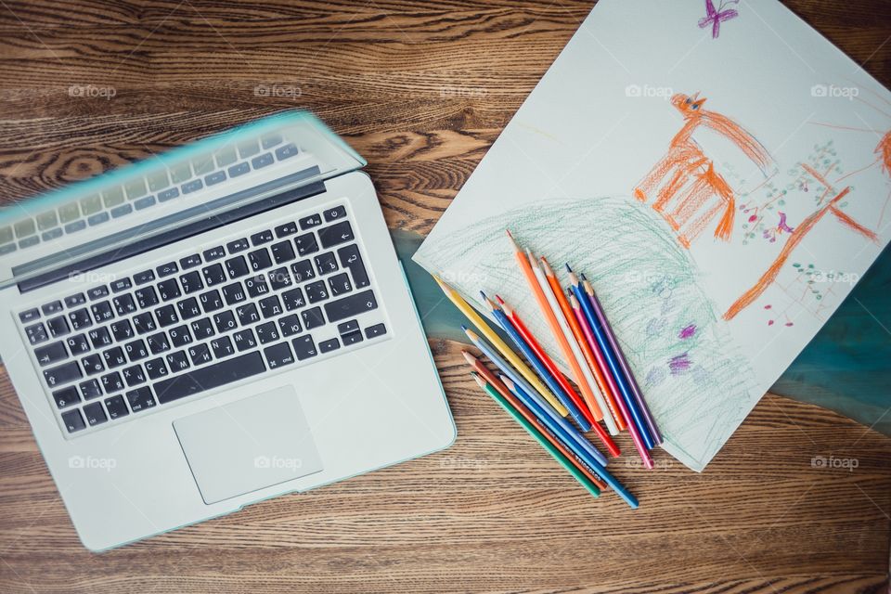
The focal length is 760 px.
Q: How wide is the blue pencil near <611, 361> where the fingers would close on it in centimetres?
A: 0.8 centimetres
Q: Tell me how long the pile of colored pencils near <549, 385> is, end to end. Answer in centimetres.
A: 25.2 centimetres
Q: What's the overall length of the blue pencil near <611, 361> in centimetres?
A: 16.7 centimetres
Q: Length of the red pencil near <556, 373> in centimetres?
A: 16.8 centimetres
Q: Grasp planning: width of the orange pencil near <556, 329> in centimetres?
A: 0.7 centimetres
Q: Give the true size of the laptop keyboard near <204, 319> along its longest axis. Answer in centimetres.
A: 27.2 centimetres
